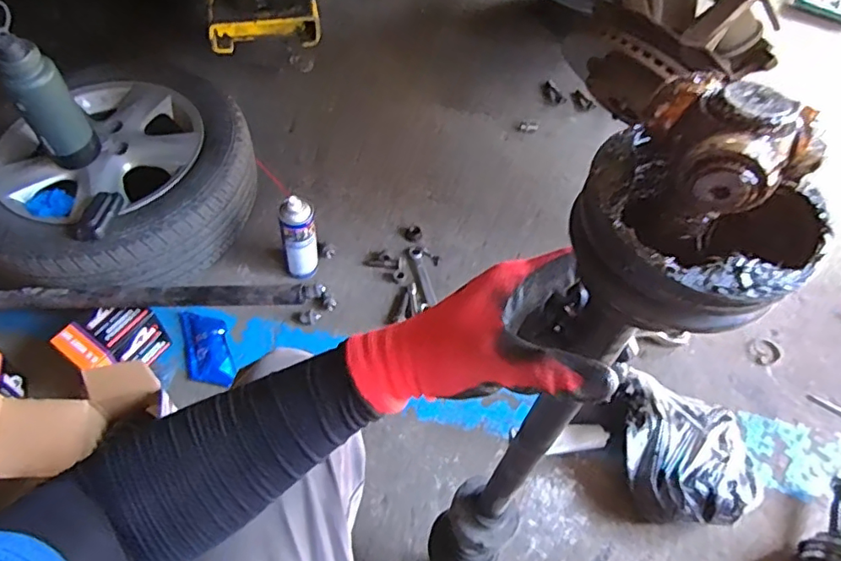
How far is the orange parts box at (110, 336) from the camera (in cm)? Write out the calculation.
Edges: (50, 343), (166, 333)
Physical size ≈ 20.7 cm
Apparent size = √((166 − 50)² + (343 − 333)²) = 116 px
Focal length ≈ 550 px
Distance = focal length × physical size / apparent size = 550 × 20.7 / 116 = 98.1 cm
